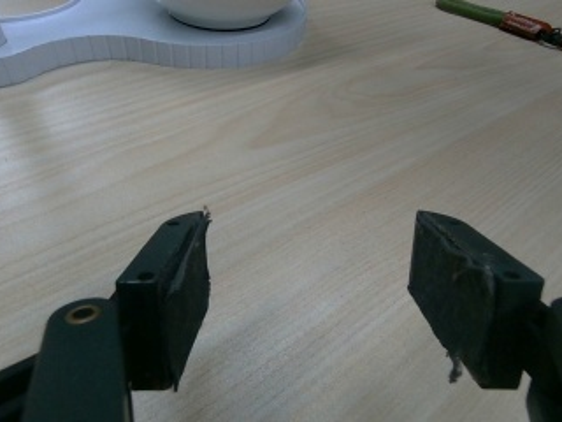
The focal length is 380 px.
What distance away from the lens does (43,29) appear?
0.744 ft

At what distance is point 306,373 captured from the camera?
115mm

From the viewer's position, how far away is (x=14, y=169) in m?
0.16

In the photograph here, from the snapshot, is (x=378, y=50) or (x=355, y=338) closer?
(x=355, y=338)

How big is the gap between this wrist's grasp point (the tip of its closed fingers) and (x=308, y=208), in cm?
5.2

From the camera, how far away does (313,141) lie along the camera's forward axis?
0.20 m

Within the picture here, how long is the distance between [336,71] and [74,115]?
0.538 ft

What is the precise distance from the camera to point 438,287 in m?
0.09

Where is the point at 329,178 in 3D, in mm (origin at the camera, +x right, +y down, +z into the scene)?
(23, -15, 180)

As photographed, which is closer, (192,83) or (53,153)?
(53,153)

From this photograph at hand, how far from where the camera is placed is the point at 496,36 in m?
0.34

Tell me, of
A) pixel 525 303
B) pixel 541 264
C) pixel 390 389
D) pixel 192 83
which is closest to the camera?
pixel 525 303

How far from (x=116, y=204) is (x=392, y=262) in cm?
11.2

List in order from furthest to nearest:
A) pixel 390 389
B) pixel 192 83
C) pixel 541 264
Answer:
pixel 192 83, pixel 541 264, pixel 390 389

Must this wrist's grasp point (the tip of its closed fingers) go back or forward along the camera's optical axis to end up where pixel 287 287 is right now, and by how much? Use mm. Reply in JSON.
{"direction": "forward", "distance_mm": 22}

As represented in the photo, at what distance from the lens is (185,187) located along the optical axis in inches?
6.50

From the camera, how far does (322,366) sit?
11.7cm

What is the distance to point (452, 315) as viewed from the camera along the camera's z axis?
0.271 feet

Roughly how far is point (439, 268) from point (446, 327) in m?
0.01

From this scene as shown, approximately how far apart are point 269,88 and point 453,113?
11.6cm

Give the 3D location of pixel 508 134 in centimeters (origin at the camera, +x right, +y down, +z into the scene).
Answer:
(13.5, -4.5, 22.6)

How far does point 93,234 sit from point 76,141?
6.1 cm

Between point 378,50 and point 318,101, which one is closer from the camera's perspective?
point 318,101

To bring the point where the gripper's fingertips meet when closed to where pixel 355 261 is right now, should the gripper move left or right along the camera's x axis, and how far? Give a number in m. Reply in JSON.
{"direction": "right", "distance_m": 0.020}

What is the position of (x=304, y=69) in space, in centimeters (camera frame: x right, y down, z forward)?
(1.6, -9.5, 25.7)

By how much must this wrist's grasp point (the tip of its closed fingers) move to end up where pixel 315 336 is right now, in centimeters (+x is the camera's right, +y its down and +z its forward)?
(0.2, 3.3, 1.0)

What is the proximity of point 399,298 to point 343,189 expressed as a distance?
0.06 metres
